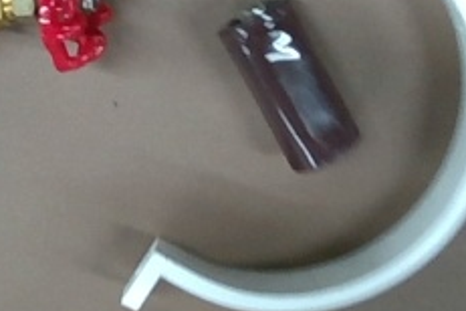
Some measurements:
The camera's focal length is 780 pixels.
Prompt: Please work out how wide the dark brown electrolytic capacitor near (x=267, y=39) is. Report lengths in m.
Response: 0.027 meters

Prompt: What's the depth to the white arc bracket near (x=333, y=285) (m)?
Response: 0.304 meters

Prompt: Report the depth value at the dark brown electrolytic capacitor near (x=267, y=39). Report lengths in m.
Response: 0.283 meters

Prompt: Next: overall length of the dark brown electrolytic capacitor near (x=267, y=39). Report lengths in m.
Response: 0.064 meters

